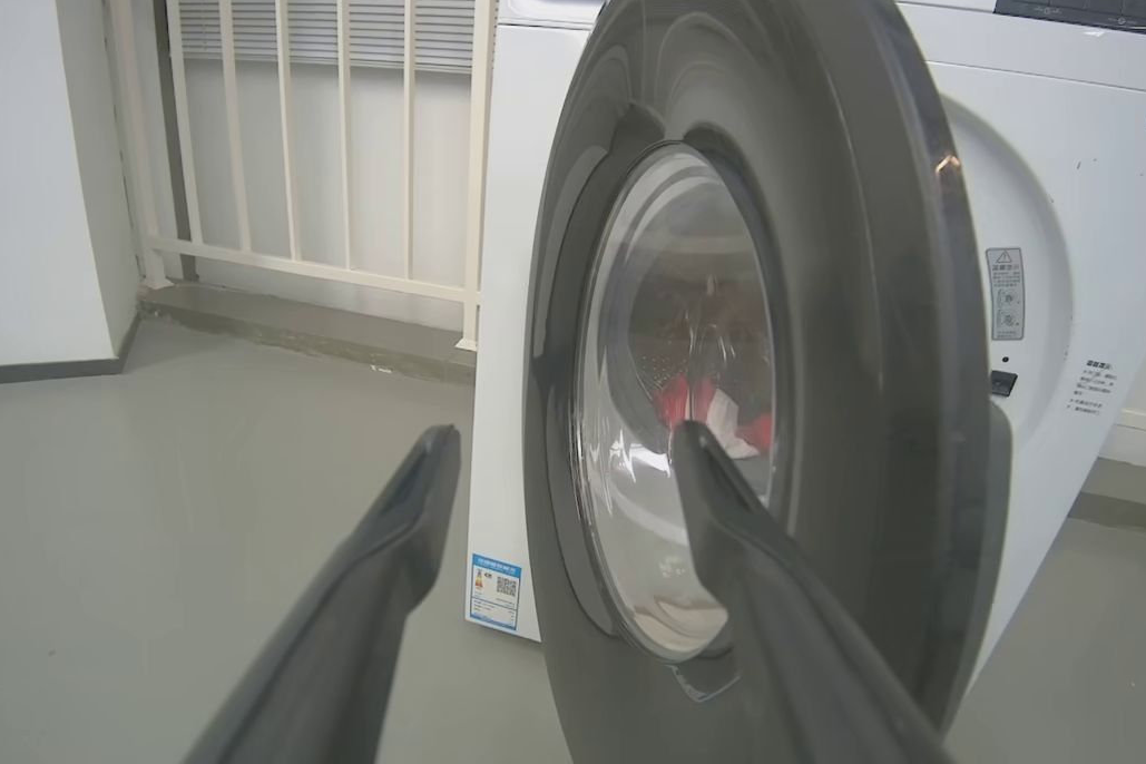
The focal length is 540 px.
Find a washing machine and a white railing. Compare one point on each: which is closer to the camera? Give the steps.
Washing machine: pixel (918, 300), depth ≈ 11.2 cm
White railing: pixel (156, 244), depth ≈ 166.4 cm
Comparison: 11.2 < 166.4
Closer: washing machine
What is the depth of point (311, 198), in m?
1.52
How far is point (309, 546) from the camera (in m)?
0.89
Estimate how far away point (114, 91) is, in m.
1.46
